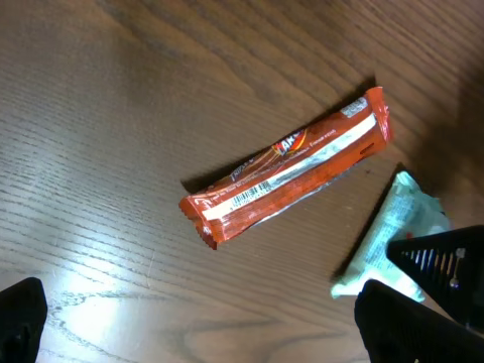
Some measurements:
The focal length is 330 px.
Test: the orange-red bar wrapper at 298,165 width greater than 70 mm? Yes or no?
No
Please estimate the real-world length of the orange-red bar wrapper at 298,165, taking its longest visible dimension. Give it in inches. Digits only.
6.8
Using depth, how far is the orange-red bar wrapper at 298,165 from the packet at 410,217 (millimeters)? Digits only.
140
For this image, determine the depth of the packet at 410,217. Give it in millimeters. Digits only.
299
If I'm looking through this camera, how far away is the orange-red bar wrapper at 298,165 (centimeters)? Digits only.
24.4
